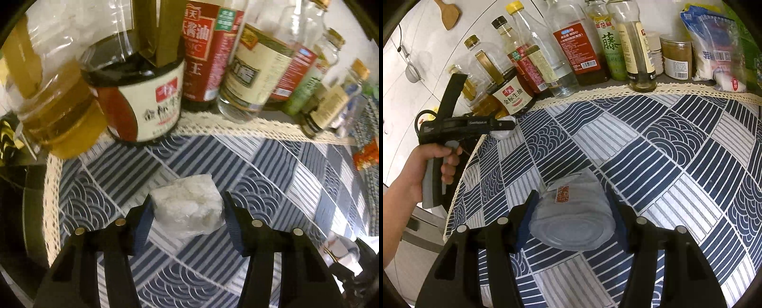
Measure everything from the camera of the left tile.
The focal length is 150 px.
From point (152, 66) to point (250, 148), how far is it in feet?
0.528

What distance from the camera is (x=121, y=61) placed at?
8.0 centimetres

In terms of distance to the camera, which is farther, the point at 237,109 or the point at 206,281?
the point at 237,109

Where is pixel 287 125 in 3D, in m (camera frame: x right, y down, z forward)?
(0.180, -0.060, 0.222)

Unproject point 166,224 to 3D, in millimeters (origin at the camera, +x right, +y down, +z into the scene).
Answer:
(-17, 47, 94)

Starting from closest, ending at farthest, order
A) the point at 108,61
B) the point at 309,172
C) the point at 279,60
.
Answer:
the point at 108,61, the point at 279,60, the point at 309,172

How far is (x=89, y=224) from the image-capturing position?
0.420 ft

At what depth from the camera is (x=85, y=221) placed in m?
0.128

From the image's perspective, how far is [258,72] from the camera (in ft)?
0.395

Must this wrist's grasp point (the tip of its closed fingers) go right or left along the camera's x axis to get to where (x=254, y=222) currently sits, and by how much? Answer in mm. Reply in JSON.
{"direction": "right", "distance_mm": 39}

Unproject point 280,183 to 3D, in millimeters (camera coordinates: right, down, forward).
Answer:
(127, 36, 176)

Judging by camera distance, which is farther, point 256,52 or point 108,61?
point 256,52

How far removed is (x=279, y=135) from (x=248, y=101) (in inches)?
3.83

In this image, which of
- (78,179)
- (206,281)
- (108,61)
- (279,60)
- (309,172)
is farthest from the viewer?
(309,172)

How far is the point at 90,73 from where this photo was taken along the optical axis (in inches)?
3.04

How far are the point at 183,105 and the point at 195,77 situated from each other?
0.181 ft

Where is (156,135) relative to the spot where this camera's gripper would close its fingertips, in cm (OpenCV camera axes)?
(-3.9, -6.0, 3.0)

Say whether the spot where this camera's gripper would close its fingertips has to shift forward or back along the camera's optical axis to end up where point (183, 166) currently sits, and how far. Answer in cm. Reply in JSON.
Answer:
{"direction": "forward", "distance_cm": 4.1}

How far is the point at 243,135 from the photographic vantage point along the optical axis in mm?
199

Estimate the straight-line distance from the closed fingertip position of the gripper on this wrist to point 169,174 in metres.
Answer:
0.045

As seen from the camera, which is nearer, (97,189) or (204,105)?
(97,189)

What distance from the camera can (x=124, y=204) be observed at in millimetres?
146

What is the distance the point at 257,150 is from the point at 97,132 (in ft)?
0.737

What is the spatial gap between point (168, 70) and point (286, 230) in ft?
0.748

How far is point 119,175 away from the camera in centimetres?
15.7

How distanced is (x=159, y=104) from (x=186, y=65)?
59mm

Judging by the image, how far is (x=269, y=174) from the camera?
180mm
